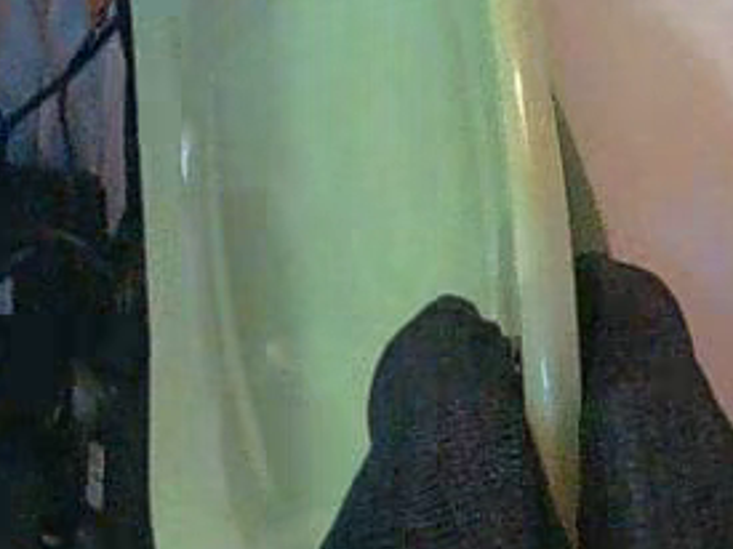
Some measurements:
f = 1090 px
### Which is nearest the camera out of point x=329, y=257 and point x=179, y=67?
Point x=329, y=257

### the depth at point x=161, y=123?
24.5 centimetres

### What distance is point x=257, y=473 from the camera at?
22.2 centimetres

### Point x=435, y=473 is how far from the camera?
7.0 centimetres

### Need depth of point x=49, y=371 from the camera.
44.2 centimetres

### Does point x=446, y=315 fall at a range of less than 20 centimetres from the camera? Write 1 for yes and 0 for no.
1

